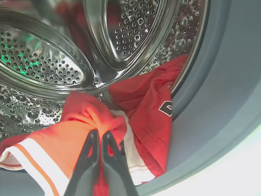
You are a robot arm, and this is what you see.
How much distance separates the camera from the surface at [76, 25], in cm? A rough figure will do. The camera is 38 centimetres from the surface at [76, 25].
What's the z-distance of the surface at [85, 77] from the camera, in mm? 457 millimetres from the camera.
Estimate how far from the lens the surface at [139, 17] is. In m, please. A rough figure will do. Maybe 0.41 metres.
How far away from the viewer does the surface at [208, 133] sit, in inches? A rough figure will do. Depth: 5 inches.
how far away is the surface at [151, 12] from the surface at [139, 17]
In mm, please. Somewhere around 28 millimetres.
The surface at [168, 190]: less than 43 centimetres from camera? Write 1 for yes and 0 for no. 1
